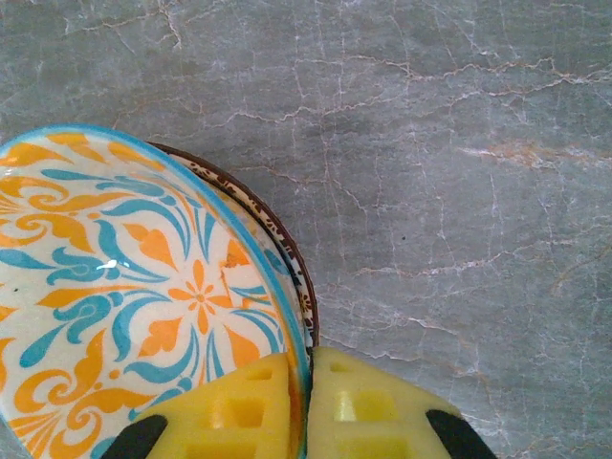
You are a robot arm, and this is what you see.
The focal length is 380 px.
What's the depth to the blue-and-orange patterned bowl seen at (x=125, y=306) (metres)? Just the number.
0.15
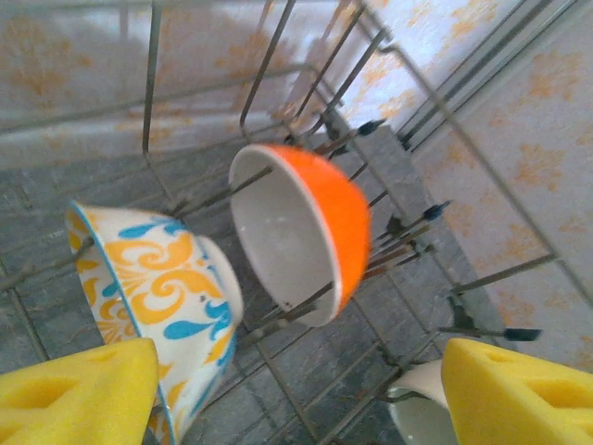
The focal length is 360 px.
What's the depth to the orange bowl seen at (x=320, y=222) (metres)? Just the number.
0.17
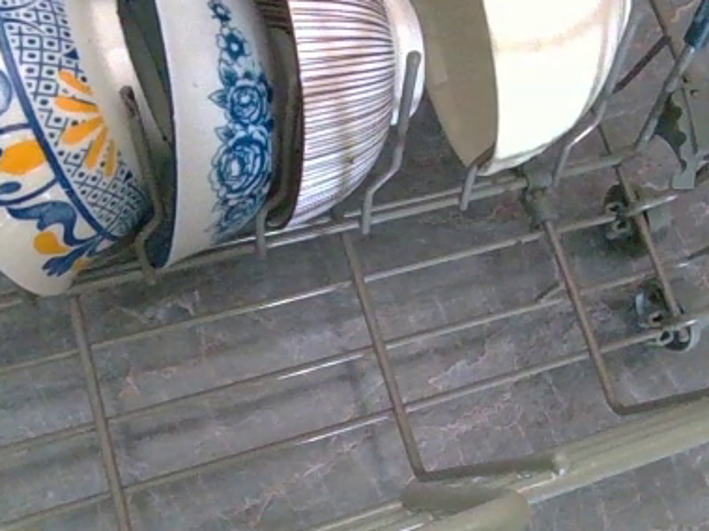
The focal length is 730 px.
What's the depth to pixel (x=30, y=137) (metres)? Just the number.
0.20
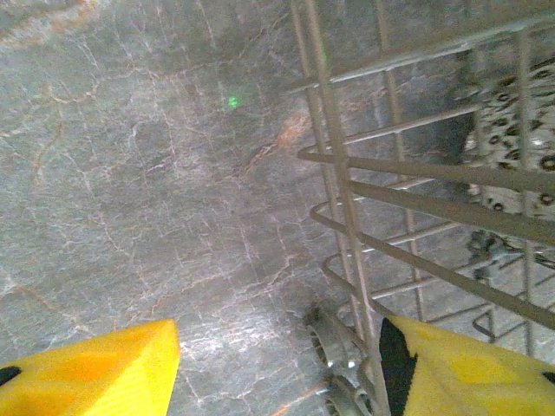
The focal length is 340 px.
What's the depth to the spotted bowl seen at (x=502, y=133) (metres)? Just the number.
0.21
